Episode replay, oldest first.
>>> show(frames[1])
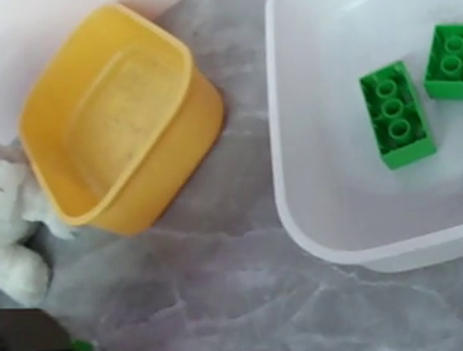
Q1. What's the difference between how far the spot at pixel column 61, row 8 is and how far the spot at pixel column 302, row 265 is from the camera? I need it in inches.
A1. 7.9

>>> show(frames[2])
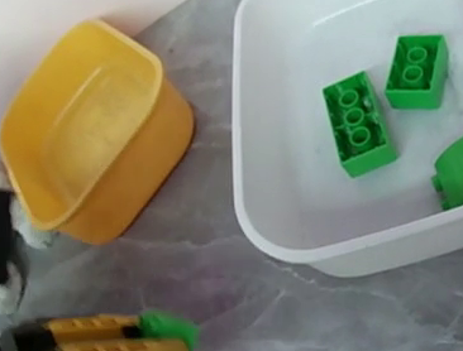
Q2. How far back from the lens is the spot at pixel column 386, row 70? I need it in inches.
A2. 14.0

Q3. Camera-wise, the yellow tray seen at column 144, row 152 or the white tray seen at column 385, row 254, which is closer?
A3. white tray

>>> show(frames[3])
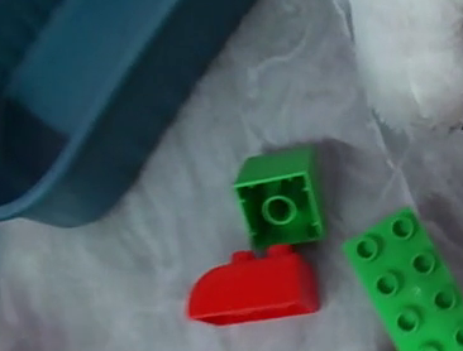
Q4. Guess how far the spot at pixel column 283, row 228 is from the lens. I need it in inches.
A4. 8.9

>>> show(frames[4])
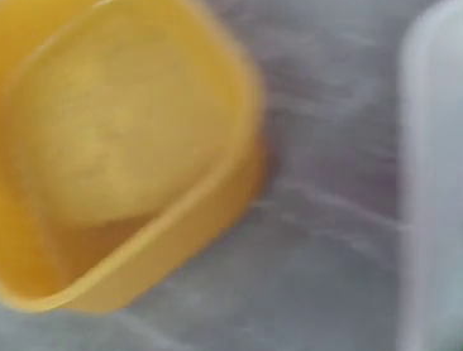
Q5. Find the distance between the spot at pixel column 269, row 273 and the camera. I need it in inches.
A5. 10.3

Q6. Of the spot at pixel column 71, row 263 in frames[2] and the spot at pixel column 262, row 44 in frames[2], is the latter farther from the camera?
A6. No.

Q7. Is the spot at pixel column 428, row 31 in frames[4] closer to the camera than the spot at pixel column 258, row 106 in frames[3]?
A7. Yes.

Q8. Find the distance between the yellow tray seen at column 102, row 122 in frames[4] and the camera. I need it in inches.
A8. 13.1

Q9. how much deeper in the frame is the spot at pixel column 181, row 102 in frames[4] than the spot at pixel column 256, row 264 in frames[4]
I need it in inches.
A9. 2.1

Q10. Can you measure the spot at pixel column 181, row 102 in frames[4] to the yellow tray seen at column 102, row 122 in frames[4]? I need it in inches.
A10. 2.2

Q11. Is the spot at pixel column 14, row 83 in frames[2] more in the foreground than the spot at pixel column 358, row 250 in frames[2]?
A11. No.

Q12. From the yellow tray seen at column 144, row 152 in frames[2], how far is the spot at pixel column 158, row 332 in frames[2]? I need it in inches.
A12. 6.8

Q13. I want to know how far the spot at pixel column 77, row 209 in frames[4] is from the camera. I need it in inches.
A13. 12.2

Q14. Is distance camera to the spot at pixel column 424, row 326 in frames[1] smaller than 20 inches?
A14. Yes.

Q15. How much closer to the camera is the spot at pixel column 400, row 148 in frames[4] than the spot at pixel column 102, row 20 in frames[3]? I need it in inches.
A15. 2.2

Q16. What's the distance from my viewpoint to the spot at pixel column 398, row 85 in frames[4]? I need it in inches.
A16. 11.2

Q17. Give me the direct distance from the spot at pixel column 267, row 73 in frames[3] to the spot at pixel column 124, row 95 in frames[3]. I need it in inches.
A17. 3.1

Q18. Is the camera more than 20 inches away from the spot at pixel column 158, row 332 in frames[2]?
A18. No.

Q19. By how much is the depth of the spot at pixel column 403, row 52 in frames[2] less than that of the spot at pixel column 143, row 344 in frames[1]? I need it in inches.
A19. 2.2

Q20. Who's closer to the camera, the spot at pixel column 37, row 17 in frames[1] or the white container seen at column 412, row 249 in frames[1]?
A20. white container seen at column 412, row 249 in frames[1]

